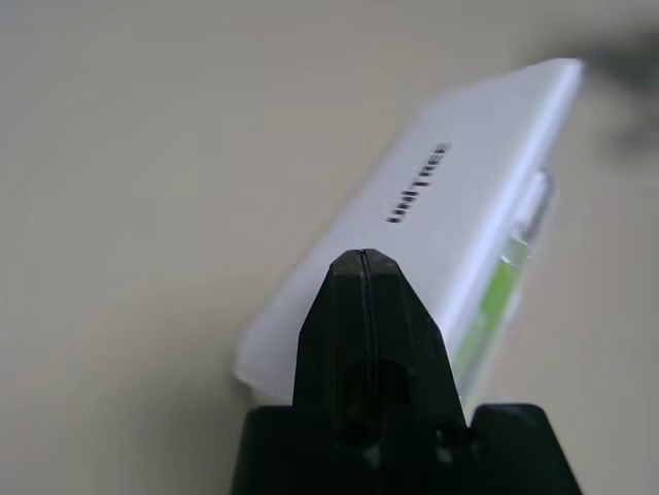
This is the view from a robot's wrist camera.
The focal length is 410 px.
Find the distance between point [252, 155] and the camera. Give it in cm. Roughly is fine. 24 centimeters
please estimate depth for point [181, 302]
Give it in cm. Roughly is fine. 19 centimeters
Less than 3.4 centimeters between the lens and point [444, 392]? no
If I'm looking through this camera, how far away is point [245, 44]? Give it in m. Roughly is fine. 0.30 meters
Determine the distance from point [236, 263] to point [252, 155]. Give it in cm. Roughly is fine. 8 centimeters
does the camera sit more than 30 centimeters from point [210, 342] no
